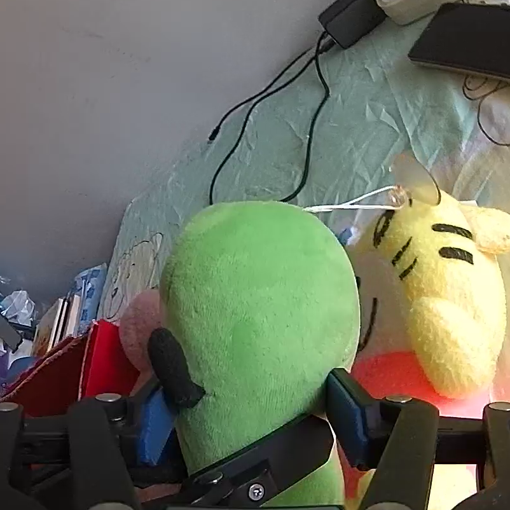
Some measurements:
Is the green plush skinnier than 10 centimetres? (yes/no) Yes.
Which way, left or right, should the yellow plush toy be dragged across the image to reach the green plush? Left.
